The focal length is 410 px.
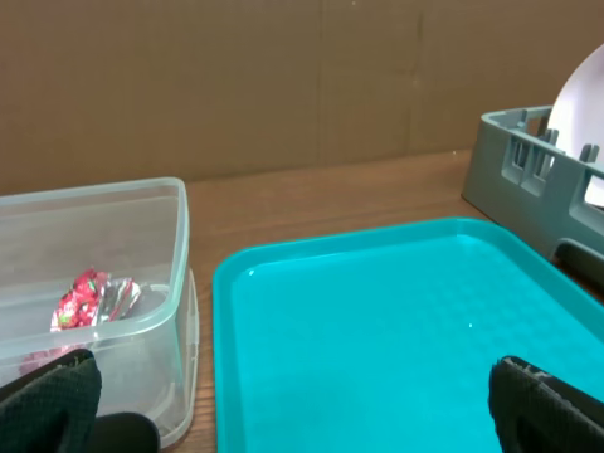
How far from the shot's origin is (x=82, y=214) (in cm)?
34.3

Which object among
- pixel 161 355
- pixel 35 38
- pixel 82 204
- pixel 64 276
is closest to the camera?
pixel 161 355

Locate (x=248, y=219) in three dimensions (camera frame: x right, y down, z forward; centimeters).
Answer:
(-6.5, -0.8, 49.6)

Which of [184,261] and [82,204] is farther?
[82,204]

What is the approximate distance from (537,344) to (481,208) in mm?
224

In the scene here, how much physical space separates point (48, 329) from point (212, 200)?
10.03 inches

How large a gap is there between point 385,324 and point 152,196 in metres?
0.220

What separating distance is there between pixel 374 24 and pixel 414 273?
35.4cm

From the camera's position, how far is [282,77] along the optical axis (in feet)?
1.827

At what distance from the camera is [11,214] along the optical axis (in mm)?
331

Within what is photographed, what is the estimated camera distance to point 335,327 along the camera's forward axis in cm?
33.1

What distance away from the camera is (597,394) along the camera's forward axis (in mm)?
268

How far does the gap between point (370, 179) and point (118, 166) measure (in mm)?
358

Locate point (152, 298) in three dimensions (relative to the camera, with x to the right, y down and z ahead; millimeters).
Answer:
(-134, 65, 366)

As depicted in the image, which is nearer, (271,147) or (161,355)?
(161,355)

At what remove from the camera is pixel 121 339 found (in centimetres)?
19.9

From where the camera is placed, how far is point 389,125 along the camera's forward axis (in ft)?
2.046

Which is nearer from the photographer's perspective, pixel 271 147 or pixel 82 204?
pixel 82 204

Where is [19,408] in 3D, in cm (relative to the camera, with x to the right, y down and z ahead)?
(-4.8, 3.1, 6.8)

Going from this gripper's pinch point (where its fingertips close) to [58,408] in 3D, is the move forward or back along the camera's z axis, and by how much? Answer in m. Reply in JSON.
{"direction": "back", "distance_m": 0.017}

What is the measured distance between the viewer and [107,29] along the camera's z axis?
0.491 metres

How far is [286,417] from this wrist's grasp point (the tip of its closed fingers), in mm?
190

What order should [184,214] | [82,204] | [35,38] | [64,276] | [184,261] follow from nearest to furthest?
[184,261] → [184,214] → [82,204] → [64,276] → [35,38]

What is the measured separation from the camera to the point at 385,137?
2.076 feet

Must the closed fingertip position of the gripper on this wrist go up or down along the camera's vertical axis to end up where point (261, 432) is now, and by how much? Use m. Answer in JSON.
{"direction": "down", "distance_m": 0.095}

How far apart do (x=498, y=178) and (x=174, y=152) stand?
1.393 ft

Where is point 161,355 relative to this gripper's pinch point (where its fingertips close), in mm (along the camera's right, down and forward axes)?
(-72, 35, 120)
